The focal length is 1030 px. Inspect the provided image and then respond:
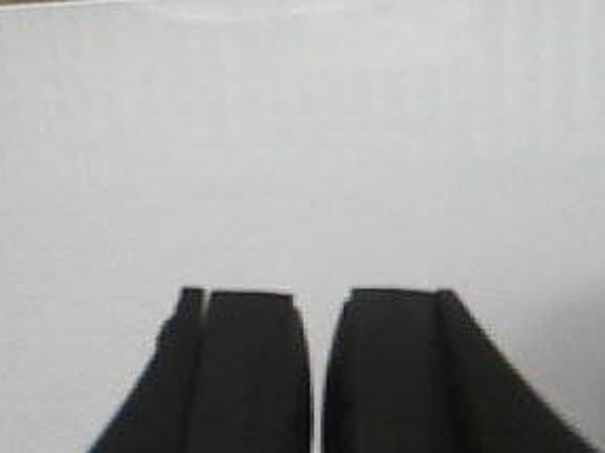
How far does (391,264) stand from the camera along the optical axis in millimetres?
470

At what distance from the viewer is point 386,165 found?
0.555m

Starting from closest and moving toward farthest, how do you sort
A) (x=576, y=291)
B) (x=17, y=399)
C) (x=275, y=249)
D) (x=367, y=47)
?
(x=17, y=399) < (x=576, y=291) < (x=275, y=249) < (x=367, y=47)

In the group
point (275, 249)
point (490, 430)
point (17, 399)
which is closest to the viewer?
point (490, 430)

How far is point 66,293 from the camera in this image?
0.467 meters

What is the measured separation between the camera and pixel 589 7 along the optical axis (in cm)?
75.5

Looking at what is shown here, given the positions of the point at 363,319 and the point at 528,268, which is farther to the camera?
the point at 528,268

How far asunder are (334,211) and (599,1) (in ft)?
1.197

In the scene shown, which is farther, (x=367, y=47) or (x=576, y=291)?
(x=367, y=47)

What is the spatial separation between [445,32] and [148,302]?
0.364m

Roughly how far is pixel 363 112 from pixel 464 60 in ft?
0.343

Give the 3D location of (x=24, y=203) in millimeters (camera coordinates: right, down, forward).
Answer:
(-146, -12, 545)

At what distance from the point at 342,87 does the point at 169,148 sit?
128 millimetres

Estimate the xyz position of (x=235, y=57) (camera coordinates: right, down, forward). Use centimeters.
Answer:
(-4.7, -11.7, 70.8)

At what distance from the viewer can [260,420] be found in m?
0.093

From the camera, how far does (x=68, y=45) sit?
745 mm

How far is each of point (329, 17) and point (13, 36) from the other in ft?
0.774

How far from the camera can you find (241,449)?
0.292ft

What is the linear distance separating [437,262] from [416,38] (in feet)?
0.958

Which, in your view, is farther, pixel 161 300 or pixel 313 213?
pixel 313 213

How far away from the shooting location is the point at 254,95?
648 millimetres

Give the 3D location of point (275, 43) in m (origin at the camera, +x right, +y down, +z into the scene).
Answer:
(-0.020, -0.131, 0.732)

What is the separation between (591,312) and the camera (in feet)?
1.401
